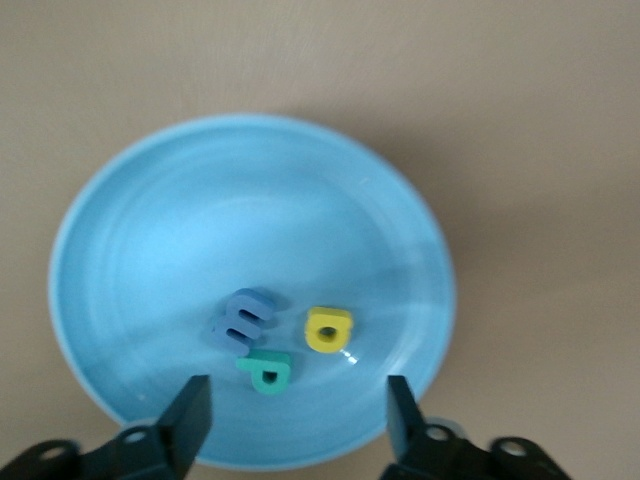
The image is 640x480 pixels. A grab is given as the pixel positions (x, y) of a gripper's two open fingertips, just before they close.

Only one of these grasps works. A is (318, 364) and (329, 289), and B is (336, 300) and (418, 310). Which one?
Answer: A

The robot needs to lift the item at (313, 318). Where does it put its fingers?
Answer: [[285, 326], [369, 330]]

